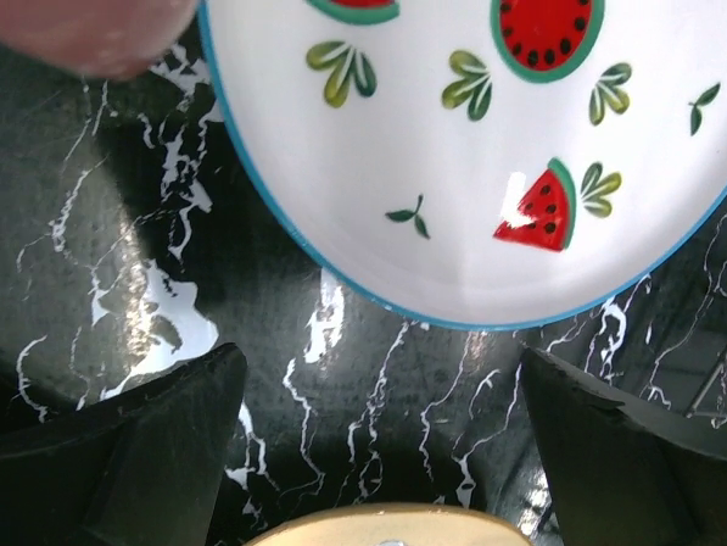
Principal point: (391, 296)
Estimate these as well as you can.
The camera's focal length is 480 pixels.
Vector, fingertips to the pink mug, camera axes x right, y down, z forward, millimeters.
(-29, -46, -101)
